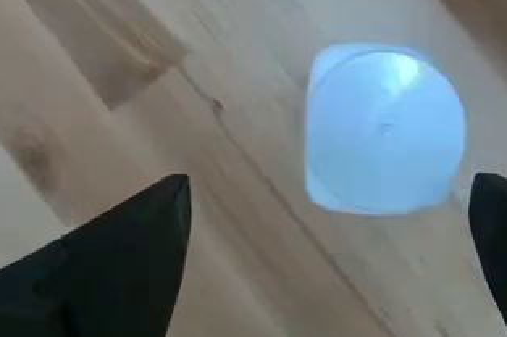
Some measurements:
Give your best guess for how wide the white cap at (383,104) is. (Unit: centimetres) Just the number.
3.8
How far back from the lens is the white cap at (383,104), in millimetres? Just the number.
126
